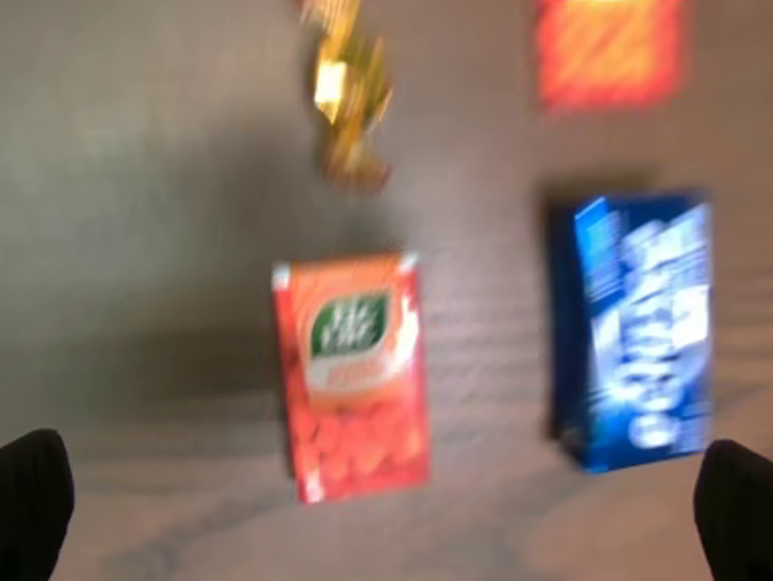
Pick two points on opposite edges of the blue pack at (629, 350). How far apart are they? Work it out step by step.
Physical size ~ 7.7 cm
Opposite edges: (629, 194), (629, 467)
Size in the image = 467 - 194 = 273 px
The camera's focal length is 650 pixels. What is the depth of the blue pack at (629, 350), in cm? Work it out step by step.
Depth = focal length * physical size / size in the image = 650 * 7.7 / 273 = 18.3 cm
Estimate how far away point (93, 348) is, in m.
0.171
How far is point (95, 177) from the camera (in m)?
0.168
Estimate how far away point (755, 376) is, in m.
0.213
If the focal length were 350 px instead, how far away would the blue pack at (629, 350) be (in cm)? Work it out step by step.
Depth = focal length * physical size / size in the image = 350 * 7.7 / 273 = 9.9 cm
